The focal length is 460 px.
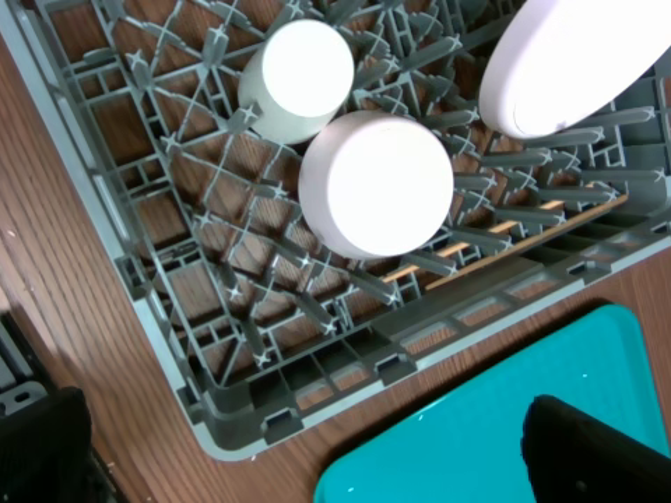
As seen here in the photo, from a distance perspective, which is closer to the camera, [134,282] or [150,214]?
[134,282]

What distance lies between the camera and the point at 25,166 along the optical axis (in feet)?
1.084

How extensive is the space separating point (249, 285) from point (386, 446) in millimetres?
227

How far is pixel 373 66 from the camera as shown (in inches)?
14.79

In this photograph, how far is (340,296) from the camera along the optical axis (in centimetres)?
41.0

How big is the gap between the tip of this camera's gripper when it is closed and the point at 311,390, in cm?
26.5

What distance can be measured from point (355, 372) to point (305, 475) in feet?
0.528

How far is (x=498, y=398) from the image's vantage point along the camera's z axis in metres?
0.504

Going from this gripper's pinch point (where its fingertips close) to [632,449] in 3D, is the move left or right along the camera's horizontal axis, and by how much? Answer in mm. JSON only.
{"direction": "right", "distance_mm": 52}

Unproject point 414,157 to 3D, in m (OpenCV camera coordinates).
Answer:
(0.055, -0.067, 0.326)

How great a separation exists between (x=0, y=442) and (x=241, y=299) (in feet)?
1.070

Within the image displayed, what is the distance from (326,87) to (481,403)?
0.381 metres

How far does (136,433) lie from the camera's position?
0.391 meters

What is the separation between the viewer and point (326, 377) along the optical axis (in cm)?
35.4

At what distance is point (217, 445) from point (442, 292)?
238 mm

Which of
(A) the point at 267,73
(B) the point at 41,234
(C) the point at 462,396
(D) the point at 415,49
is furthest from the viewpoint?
(C) the point at 462,396

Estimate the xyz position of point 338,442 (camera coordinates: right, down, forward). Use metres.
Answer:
(0.003, 0.192, 0.455)

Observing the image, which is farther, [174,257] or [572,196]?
[572,196]

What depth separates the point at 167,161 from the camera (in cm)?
34.8

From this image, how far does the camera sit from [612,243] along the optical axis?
42.3 centimetres

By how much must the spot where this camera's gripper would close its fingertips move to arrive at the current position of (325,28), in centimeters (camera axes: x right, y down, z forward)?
(0.0, -16.9, 17.9)

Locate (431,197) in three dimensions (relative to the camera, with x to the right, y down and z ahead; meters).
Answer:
(0.069, -0.039, 0.335)

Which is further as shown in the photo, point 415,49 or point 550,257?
point 550,257

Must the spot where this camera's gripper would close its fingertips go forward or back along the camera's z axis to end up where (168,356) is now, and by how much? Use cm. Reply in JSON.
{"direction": "forward", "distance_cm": 19.4}

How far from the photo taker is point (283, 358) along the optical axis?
1.334ft

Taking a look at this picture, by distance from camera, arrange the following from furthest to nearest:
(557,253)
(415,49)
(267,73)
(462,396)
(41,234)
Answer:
(462,396), (557,253), (415,49), (41,234), (267,73)
